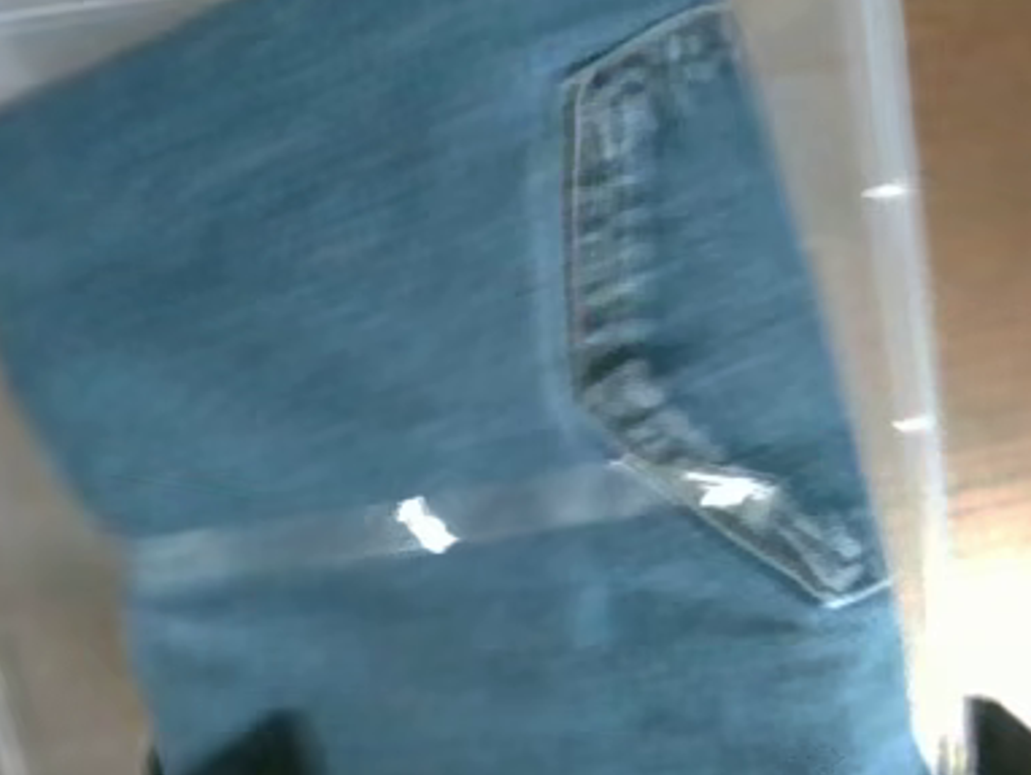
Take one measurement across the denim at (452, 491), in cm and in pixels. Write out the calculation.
Actual size ≈ 18.5 cm
Edges: (132, 589), (835, 376)
Apparent size = sqrt((835 - 132)^2 + (589 - 376)^2) = 735 px
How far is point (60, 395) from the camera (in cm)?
21.7
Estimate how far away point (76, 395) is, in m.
0.215
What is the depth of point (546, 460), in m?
0.198
